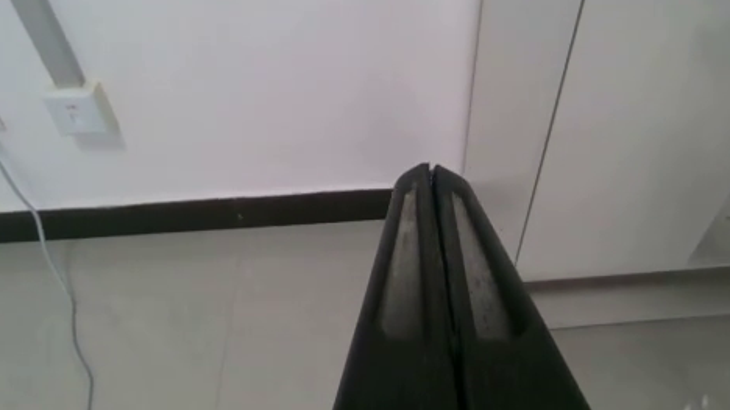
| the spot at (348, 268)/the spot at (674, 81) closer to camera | the spot at (674, 81) |
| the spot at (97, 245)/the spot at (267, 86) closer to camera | the spot at (267, 86) |
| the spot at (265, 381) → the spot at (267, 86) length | 46.2 cm |
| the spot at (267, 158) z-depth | 90.6 cm |
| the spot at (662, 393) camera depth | 77.6 cm |
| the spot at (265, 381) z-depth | 80.3 cm |
